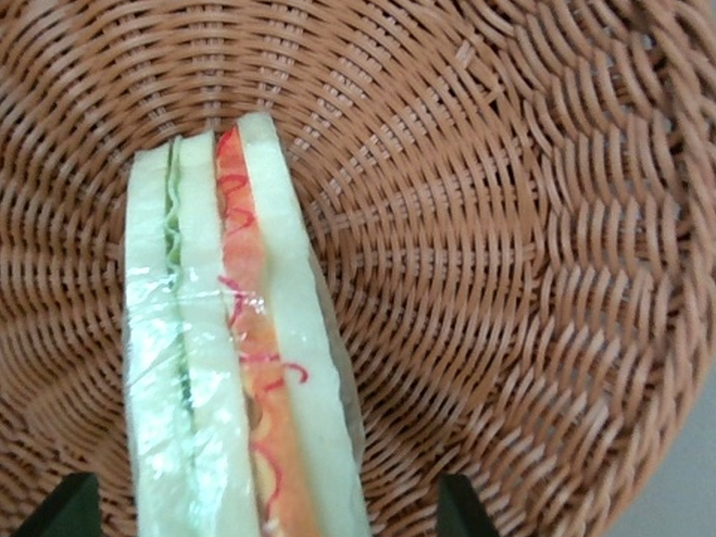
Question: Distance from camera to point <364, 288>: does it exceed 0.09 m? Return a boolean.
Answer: True

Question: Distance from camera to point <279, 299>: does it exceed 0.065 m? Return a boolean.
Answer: True

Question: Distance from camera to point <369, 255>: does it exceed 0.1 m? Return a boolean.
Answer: True

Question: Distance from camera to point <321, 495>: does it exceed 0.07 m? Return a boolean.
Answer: True

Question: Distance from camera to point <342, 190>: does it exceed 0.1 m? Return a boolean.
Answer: True

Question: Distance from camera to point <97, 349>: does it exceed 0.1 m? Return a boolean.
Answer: True

